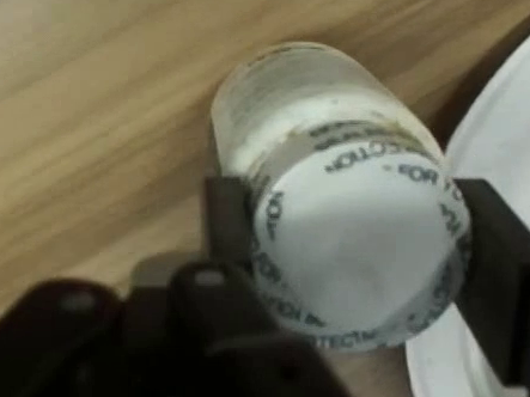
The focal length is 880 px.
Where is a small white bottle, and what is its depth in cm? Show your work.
Position in the image: (331, 148)
Opposite edges: (254, 220), (444, 162)
Size in the image = √((444 - 254)² + (220 - 162)²) = 199 px
True size ≈ 3.4 cm
Distance = focal length · true size / size in the image = 880 · 3.4 / 199 = 15.0 cm
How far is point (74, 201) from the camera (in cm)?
25.3
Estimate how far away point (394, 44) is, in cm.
24.4
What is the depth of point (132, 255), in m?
0.26
